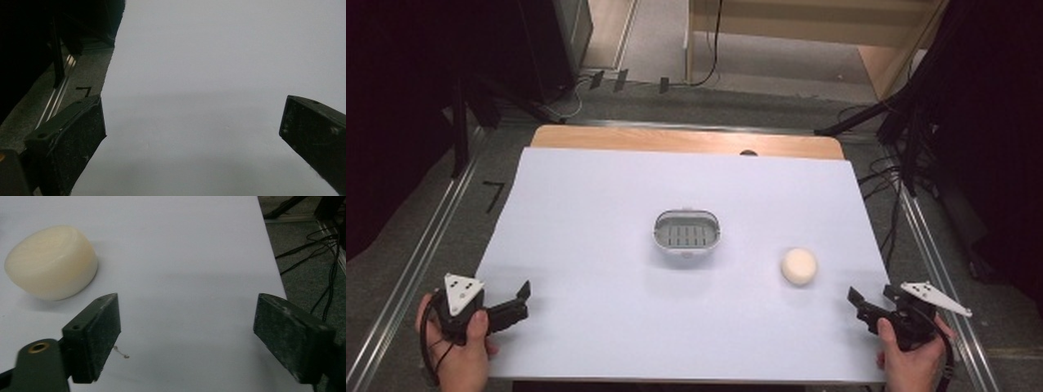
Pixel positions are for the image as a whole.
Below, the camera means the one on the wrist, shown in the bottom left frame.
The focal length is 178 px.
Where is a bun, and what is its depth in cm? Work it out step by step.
Position in the image: (50, 264)
Opposite edges: (22, 288), (86, 239)
Size in pixels = √((86 - 22)² + (288 - 239)²) = 81 px
Real size ≈ 6.0 cm
Distance = focal length · real size / size in pixels = 178 · 6.0 / 81 = 13.2 cm
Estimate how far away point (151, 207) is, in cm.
21.6
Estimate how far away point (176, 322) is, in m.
0.123
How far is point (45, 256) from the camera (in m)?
0.133
